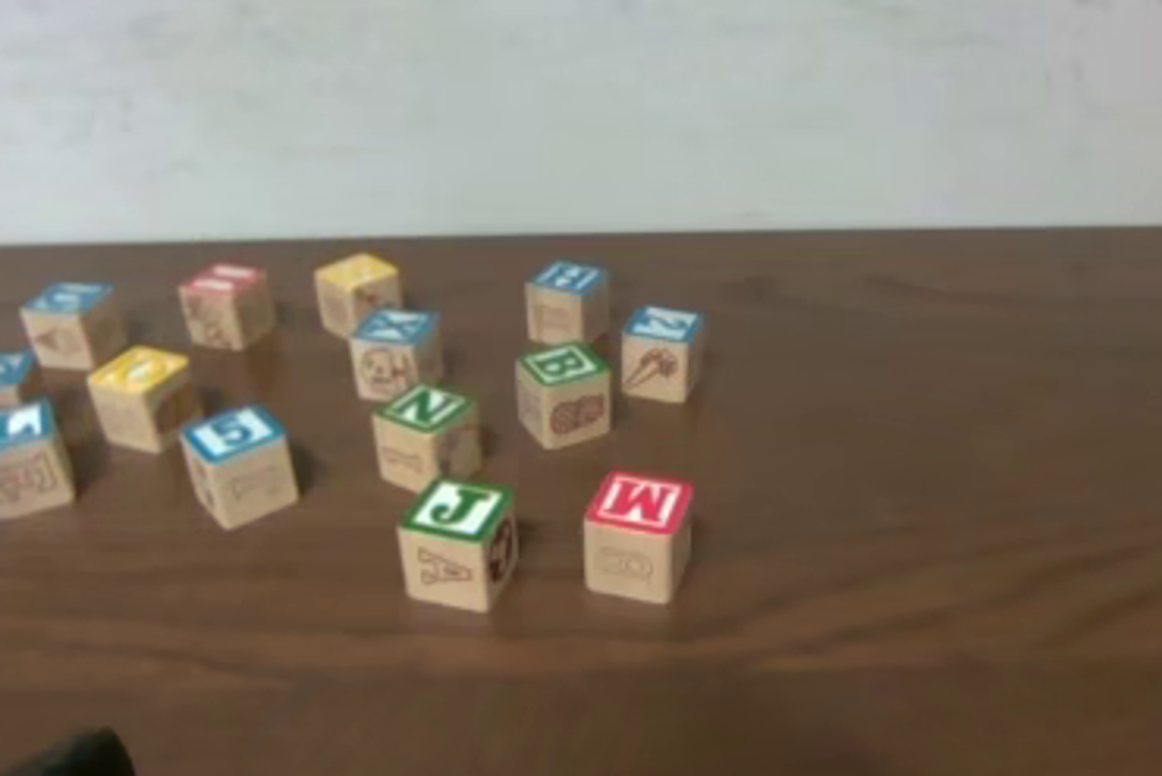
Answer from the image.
> Hey, how wide's the B-sided cube at (460,529)?
~4.0 centimeters
> what is distance of the B-sided cube at (460,529) to the camera
~32.7 centimeters
